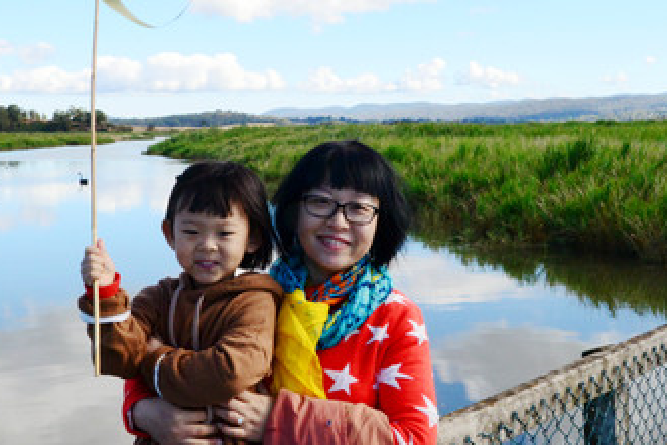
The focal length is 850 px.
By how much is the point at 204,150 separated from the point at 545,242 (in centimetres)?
3631

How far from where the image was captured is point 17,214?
19.5m

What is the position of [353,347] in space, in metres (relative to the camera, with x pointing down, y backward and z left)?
(0.22, -1.55, -0.04)

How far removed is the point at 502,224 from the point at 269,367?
41.0 ft

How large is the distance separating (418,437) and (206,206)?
0.53 metres

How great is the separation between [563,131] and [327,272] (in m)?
23.7

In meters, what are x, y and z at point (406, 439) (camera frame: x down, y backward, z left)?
(0.35, -1.45, -0.12)

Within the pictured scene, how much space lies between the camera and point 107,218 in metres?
18.6

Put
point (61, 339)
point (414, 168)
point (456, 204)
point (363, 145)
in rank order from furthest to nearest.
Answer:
1. point (414, 168)
2. point (456, 204)
3. point (61, 339)
4. point (363, 145)

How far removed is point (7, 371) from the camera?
7.30 meters

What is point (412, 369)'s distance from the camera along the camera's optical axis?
1503 millimetres

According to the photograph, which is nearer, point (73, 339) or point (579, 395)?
point (579, 395)

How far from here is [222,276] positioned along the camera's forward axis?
5.03 feet

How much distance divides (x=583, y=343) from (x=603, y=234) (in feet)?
13.8

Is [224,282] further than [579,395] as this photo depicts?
No

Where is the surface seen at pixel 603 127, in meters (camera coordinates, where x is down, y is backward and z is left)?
(-2.89, -25.67, -8.17)

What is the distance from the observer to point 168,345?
1.52 metres

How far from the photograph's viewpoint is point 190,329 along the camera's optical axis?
4.92ft

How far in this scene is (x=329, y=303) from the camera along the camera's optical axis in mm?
1617

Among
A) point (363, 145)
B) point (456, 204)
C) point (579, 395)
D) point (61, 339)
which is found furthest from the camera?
point (456, 204)

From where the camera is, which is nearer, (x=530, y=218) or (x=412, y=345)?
(x=412, y=345)

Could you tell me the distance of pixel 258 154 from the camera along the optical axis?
104ft

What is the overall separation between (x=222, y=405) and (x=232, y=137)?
50005 mm
